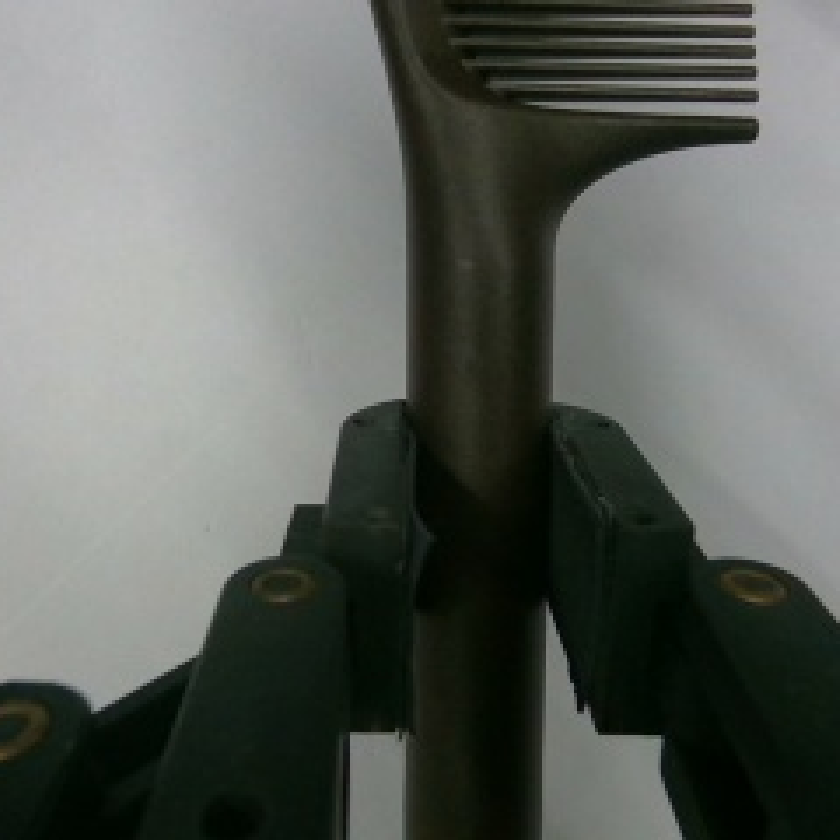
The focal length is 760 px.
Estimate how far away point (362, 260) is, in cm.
15.7
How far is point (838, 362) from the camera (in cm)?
14.9
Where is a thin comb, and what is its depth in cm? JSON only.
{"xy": [642, 54], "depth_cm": 7.7}
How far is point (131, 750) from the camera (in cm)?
6.3
